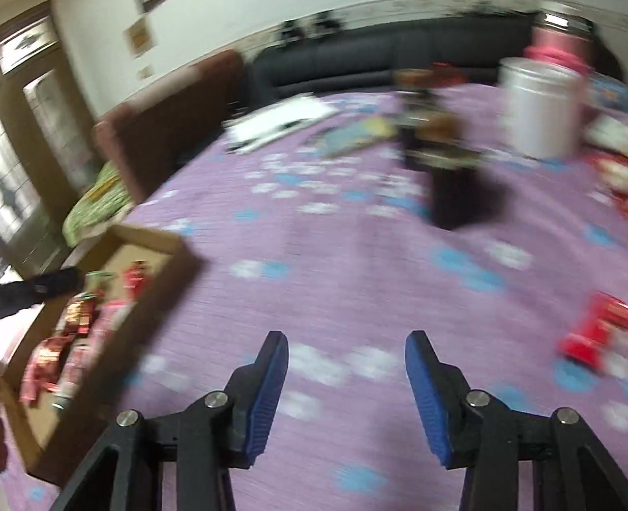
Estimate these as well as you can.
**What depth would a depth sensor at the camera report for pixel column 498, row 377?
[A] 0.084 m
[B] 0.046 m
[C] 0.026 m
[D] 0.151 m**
D

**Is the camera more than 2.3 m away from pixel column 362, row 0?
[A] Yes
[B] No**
B

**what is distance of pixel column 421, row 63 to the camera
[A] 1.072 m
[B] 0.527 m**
A

